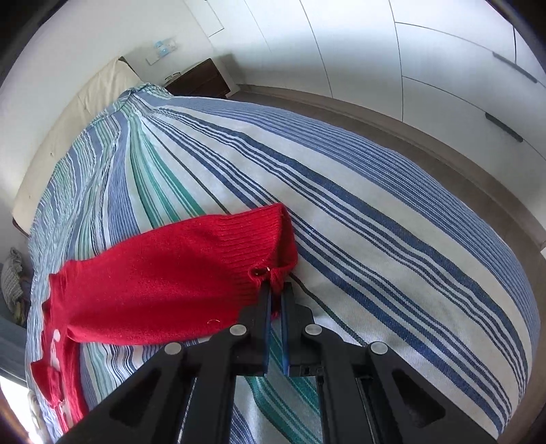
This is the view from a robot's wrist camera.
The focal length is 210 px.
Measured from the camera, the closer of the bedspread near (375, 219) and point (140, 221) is the bedspread near (375, 219).
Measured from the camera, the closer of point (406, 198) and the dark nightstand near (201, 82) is point (406, 198).
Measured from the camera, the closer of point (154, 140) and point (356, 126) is point (154, 140).
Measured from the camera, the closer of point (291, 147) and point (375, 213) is point (375, 213).
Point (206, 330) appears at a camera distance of 10.3 cm.
